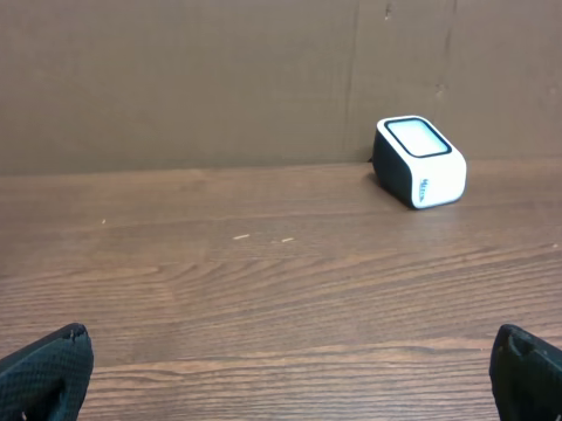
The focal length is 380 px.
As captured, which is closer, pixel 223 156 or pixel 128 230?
pixel 128 230

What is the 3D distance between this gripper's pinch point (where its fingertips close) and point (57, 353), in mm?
49

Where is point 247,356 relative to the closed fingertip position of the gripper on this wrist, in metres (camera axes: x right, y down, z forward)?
(-0.027, 0.081, 0.205)

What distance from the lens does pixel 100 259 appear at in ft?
1.352

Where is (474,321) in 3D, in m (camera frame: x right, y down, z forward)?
(0.171, 0.098, 0.331)

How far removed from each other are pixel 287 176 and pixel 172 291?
0.289 meters

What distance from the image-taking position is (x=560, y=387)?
63 mm

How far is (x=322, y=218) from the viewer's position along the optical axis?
486mm

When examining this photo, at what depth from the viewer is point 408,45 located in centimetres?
56.8

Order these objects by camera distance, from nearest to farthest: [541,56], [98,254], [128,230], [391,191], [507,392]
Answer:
[507,392] < [98,254] < [128,230] < [391,191] < [541,56]

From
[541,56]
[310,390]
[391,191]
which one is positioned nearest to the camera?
[310,390]

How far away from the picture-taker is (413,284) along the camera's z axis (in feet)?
1.226

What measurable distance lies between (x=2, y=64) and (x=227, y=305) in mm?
501

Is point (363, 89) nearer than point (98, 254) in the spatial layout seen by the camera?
No

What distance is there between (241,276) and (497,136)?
526mm

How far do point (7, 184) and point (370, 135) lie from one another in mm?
570

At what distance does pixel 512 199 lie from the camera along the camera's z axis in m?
0.529

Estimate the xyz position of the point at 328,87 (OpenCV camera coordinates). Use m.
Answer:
(0.074, -0.191, 0.589)

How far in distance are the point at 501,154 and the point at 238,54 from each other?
0.485 meters

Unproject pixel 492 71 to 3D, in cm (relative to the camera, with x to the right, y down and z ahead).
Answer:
(33.5, -22.0, 59.5)

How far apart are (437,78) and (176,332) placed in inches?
20.97

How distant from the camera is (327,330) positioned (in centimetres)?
32.3

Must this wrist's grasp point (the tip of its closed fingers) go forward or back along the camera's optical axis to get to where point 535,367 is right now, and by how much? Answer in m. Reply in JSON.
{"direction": "back", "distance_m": 0.026}

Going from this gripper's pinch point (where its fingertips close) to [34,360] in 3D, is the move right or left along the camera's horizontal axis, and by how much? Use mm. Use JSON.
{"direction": "left", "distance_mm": 48}

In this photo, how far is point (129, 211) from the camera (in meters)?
0.501

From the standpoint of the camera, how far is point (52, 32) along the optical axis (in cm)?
53.1
